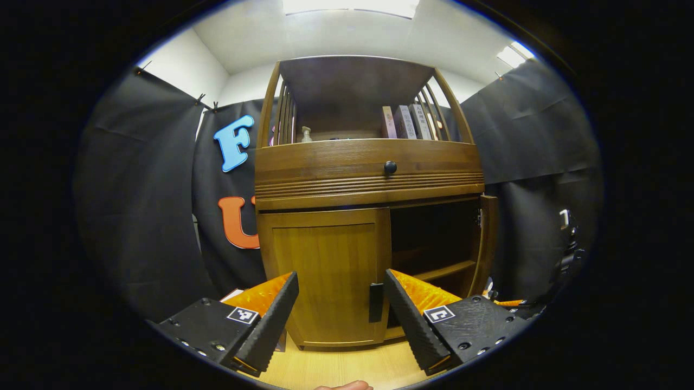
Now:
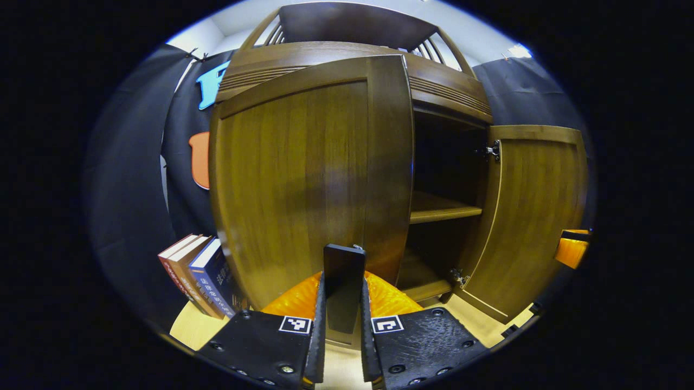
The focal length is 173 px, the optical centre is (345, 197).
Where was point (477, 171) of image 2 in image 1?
[471, 232]
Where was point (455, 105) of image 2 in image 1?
[447, 191]
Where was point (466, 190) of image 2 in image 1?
[462, 247]
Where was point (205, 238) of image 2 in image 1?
hidden
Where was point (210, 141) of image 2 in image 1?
[260, 240]
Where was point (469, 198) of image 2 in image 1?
[465, 254]
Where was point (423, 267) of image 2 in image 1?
hidden
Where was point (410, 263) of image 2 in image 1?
hidden
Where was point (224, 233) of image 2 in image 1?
hidden
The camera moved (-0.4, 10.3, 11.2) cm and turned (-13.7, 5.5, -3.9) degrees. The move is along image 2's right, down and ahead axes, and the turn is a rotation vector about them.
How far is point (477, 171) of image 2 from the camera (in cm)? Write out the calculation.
In image 1: (471, 232)
Lens distortion: too large to triangulate
Depth by eye ≈ 30.6 cm
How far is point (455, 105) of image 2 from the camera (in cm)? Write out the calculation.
In image 1: (447, 191)
Lens distortion: too large to triangulate
Depth by eye ≈ 21.8 cm
